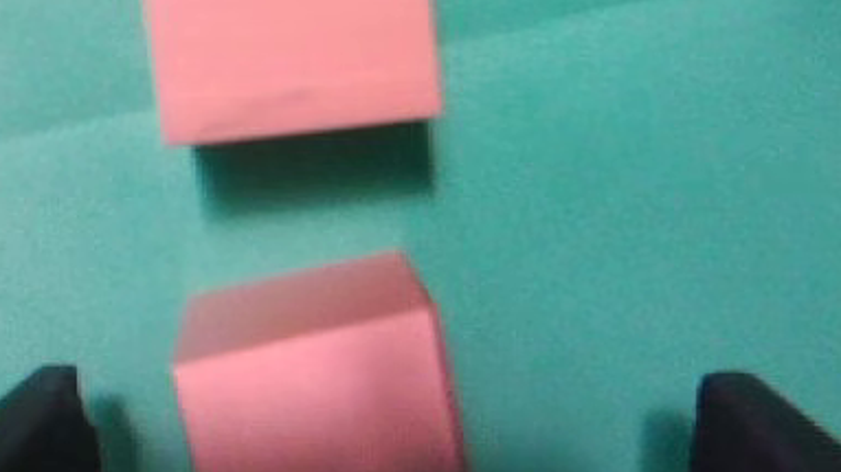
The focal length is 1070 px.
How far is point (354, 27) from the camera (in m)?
0.111
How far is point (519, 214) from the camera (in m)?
0.147
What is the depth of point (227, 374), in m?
0.115
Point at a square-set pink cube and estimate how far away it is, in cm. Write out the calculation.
Position in the image: (312, 380)
Opposite edges: (197, 464), (454, 408)
Apparent size = √((454 - 197)² + (464 - 408)²) = 263 px
Actual size ≈ 2.8 cm
Depth = focal length · actual size / apparent size = 1070 · 2.8 / 263 = 11.4 cm
